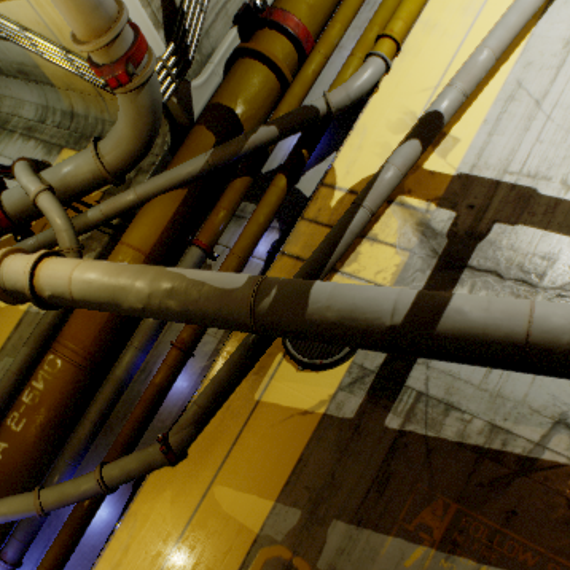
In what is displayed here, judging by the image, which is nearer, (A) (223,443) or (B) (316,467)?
(B) (316,467)

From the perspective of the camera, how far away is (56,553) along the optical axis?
192 inches

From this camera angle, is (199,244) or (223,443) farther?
(199,244)

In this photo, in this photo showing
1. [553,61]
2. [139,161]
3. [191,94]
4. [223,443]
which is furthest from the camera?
[191,94]

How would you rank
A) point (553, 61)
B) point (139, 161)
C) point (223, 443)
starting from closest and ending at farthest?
point (223, 443) → point (553, 61) → point (139, 161)

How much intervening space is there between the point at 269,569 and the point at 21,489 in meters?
3.12

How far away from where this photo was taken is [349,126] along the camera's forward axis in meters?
6.94

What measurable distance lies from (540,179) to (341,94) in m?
2.26

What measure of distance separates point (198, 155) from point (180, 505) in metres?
4.19

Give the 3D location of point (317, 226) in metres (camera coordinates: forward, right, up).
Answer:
(5.79, 0.33, 0.60)

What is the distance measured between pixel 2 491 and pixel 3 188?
3.95 metres

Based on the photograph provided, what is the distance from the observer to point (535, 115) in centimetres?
563

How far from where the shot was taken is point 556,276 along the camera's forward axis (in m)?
4.77

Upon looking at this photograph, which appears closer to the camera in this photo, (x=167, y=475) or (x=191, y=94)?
(x=167, y=475)

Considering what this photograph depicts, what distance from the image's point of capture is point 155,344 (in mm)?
6251

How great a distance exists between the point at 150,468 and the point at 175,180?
3.44 meters

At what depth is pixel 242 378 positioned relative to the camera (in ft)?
15.9

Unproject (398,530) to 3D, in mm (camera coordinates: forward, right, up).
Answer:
(4100, 940, -2059)

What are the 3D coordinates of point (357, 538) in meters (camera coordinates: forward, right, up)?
(4.15, 0.61, -2.17)

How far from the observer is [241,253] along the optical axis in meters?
6.02

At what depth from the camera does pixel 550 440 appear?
4139mm

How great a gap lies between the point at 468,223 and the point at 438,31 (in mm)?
2693

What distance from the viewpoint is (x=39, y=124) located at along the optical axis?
8.39 m
